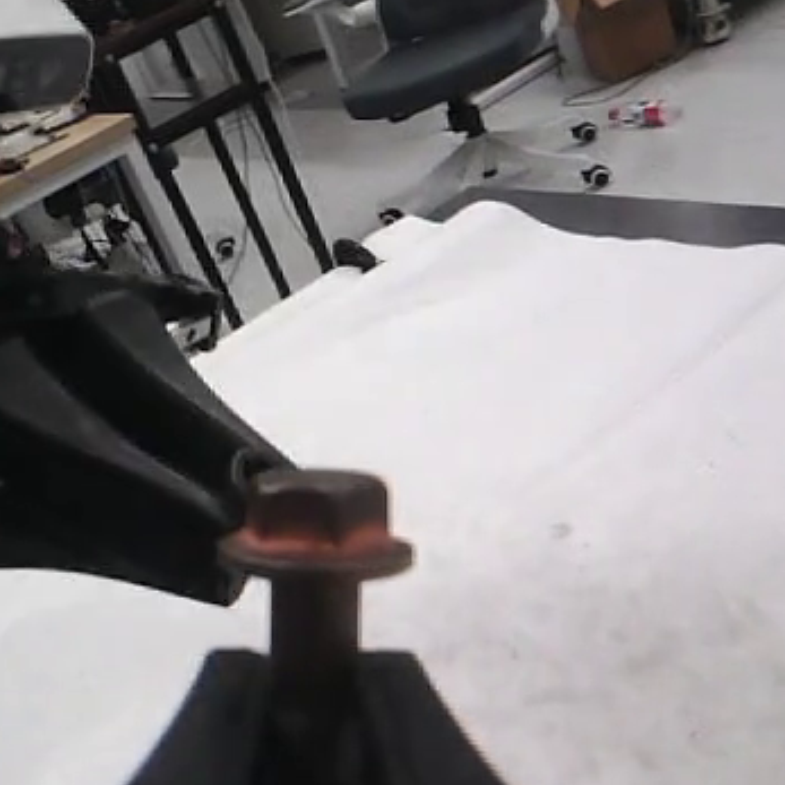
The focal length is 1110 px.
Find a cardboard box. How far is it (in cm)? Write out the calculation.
Position in the image: (618, 14)
Opposite edges: (575, 29), (671, 14)
Apparent span = √((671 − 575)² + (29 − 14)²) = 97 px
Actual span ≈ 29.0 cm
Depth = focal length × actual span / apparent span = 1110 × 29.0 / 97 = 331.9 cm
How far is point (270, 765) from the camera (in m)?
0.11
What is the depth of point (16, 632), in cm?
65.5
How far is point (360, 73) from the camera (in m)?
2.92
